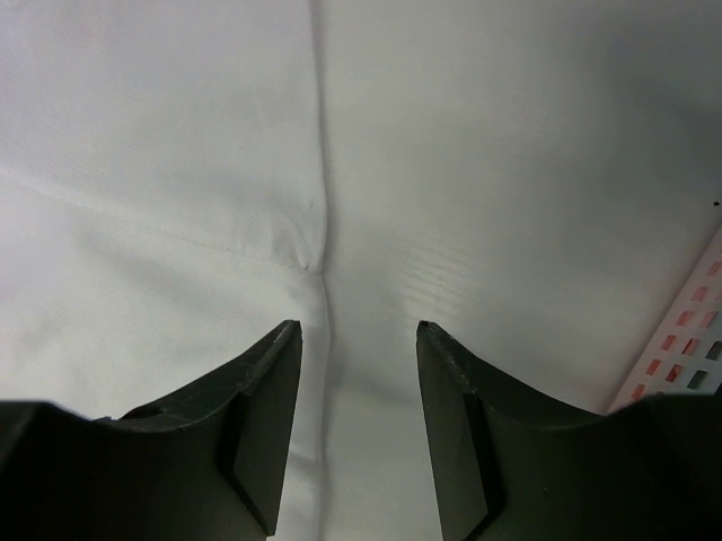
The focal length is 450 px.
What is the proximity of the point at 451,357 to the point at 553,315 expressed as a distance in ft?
0.31

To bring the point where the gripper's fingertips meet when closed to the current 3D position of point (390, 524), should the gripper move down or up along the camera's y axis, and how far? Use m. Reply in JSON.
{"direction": "down", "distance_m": 0.084}

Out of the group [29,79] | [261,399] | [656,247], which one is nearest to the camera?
[261,399]

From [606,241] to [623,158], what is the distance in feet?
0.11

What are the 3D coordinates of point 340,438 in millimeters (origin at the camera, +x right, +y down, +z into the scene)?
(-7, 68, 177)

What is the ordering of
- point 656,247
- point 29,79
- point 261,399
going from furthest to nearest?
point 656,247
point 29,79
point 261,399

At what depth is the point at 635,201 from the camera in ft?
0.59

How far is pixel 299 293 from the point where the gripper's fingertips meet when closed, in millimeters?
34

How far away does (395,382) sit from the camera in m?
0.18

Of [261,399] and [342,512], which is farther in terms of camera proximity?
[342,512]

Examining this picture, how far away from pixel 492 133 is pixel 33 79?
173 millimetres

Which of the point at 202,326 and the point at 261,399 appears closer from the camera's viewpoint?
the point at 261,399

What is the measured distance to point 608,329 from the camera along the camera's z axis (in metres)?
0.18

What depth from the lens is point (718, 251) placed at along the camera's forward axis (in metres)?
0.17

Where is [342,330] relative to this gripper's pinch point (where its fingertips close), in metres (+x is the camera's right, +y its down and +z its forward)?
(-0.006, 0.004, 0.025)

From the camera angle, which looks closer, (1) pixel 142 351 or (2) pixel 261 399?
(2) pixel 261 399

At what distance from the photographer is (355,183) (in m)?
0.17

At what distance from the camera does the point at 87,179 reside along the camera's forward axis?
0.16 metres

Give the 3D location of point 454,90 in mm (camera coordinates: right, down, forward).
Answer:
(38, -70, 173)

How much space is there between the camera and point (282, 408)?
119 mm

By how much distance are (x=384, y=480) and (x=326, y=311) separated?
73 millimetres

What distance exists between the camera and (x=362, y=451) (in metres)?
0.18

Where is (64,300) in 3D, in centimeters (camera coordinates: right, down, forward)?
(-11.0, 1.2, 16.6)

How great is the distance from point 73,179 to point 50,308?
1.93 inches

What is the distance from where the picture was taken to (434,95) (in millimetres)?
172

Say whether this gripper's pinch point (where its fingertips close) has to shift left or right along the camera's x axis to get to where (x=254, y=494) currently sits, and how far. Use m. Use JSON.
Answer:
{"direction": "left", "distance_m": 0.021}
